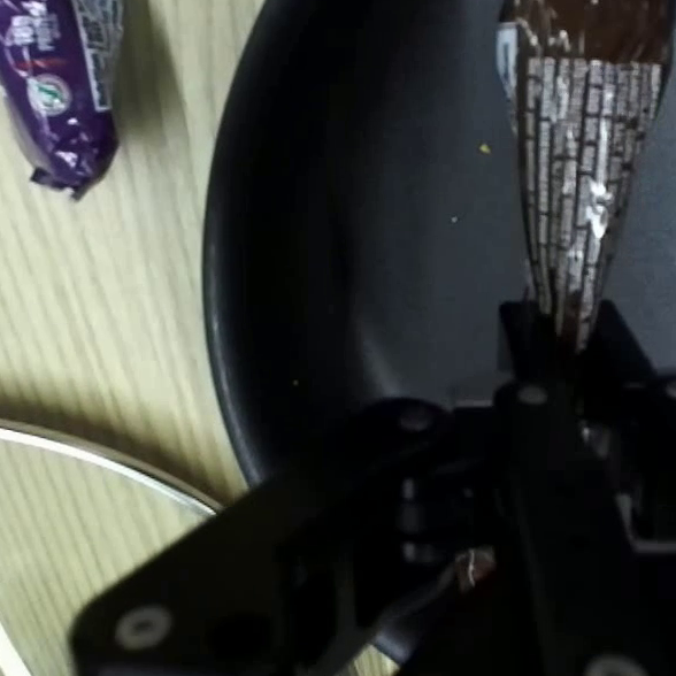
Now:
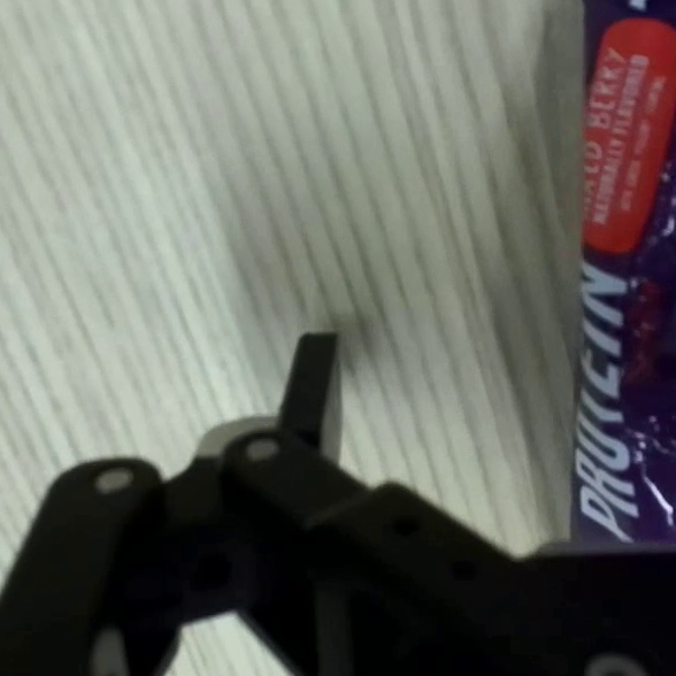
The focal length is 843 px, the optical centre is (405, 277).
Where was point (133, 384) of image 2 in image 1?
out of view
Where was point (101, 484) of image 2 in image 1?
on the gripper
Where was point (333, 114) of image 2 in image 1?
out of view
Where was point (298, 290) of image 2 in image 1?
out of view
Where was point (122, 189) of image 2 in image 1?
out of view
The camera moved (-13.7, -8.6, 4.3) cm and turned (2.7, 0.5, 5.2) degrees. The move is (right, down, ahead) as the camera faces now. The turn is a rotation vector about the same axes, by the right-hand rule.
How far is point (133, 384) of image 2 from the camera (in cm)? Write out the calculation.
In image 1: out of view, so can't triangulate
Estimated depth ≈ 16.9 cm
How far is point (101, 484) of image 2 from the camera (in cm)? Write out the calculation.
In image 1: it moves with the camera, so can't triangulate
Estimated depth ≈ 10.7 cm
